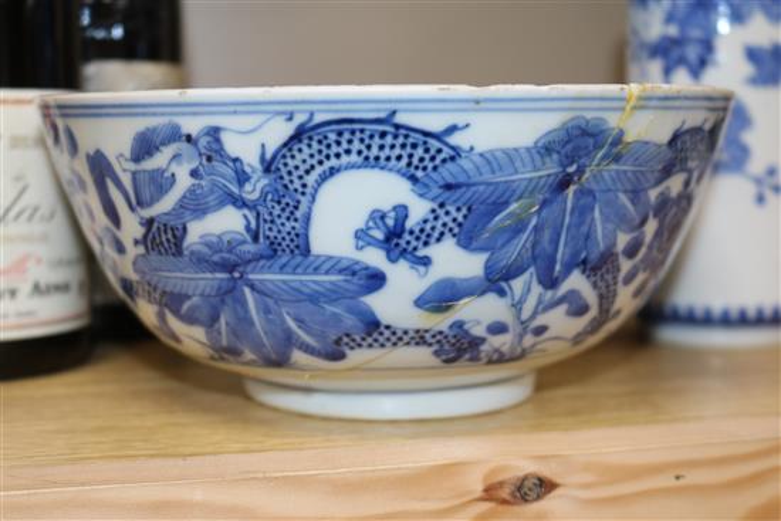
larger object among the bowl rim and the bowl foot ring?
(A) the bowl rim
(B) the bowl foot ring
A

Depth reading at the bowl rim?
(A) 110.3 in
(B) 22.8 in
(C) 65.2 in
(D) 38.6 in
B

Now find how far the blue and white porcelain bowl at (x=386, y=227) is from the bowl foot ring at (x=395, y=401).
(A) 3.6 in
(B) 6.2 in
A

Camera distance of the bowl foot ring?
(A) 15.2 in
(B) 25.9 in
(C) 9.0 in
B

How far does the camera sit from the blue and white porcelain bowl?
(A) 23.4 in
(B) 14.4 in
A

